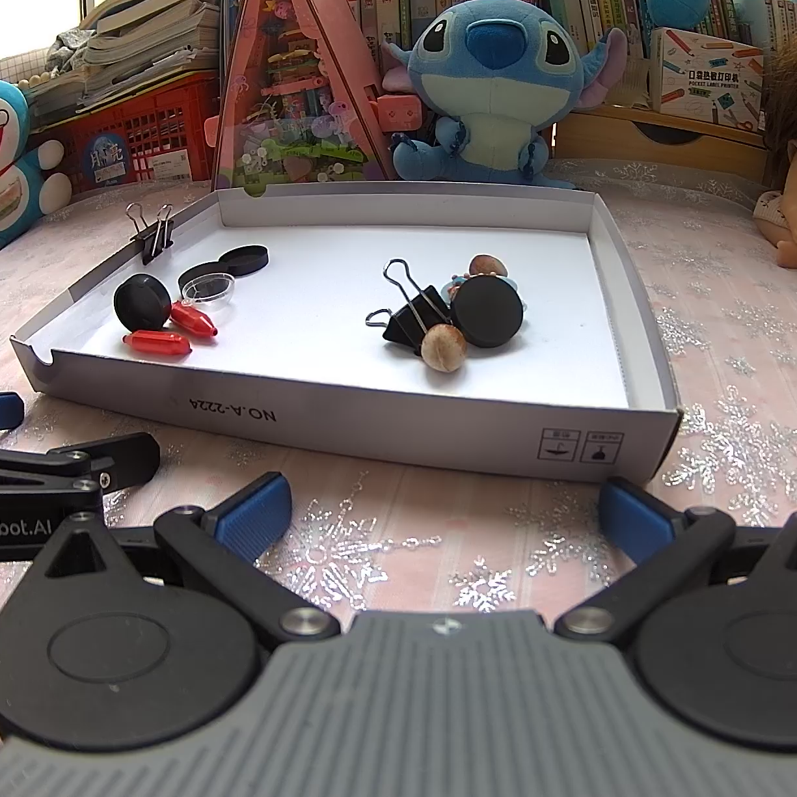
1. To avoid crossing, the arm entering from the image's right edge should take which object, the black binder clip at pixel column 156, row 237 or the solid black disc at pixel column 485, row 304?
the solid black disc
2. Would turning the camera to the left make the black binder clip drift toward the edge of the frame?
no
